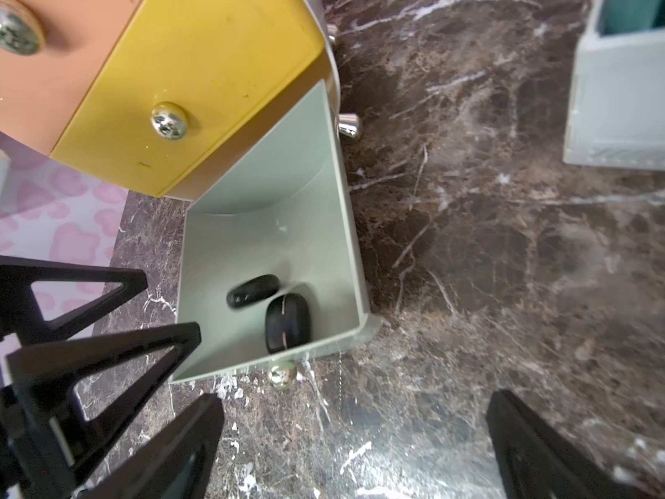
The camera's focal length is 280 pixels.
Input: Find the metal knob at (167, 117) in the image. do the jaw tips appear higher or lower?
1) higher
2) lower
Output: 2)
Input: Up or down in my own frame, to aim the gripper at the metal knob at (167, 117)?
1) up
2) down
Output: 1)
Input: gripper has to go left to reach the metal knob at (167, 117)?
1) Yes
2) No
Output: 1)
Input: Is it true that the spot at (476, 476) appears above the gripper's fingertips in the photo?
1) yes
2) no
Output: 2)
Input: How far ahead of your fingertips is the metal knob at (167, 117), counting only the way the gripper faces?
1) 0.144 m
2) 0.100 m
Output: 1)
